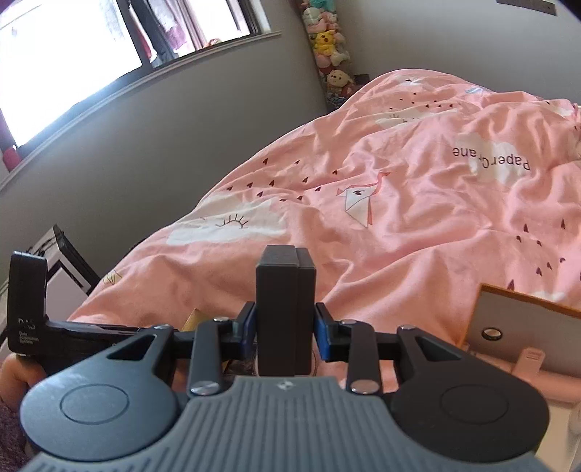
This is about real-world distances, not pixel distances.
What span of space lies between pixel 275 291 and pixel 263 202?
346 mm

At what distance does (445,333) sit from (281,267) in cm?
23.0

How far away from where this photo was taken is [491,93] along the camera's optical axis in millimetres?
591

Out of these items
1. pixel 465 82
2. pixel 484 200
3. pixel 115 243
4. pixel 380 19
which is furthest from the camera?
pixel 380 19

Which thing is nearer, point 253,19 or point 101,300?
point 101,300

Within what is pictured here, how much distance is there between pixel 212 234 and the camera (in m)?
0.390

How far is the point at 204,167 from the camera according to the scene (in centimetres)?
143.8

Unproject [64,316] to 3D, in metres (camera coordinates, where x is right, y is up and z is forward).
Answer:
(-0.543, -0.175, 0.485)

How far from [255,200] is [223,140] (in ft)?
3.791

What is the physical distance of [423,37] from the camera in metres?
1.244

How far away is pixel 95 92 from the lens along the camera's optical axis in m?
0.909

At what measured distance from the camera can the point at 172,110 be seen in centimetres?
119.9

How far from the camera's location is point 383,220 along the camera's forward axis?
378 millimetres

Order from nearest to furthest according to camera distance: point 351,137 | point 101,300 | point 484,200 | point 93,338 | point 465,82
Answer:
1. point 93,338
2. point 101,300
3. point 484,200
4. point 351,137
5. point 465,82

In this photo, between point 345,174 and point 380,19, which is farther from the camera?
point 380,19

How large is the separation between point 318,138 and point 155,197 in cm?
102.4

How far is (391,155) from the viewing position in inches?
19.24

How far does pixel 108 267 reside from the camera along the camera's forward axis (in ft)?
3.905

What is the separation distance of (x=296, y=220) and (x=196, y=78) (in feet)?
4.280

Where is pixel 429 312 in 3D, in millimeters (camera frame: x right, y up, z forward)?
(153, -72, 256)

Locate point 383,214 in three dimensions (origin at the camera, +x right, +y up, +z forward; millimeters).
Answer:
(147, 46, 392)

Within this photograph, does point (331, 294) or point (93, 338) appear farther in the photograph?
point (331, 294)

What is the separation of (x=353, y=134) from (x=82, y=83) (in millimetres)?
1313
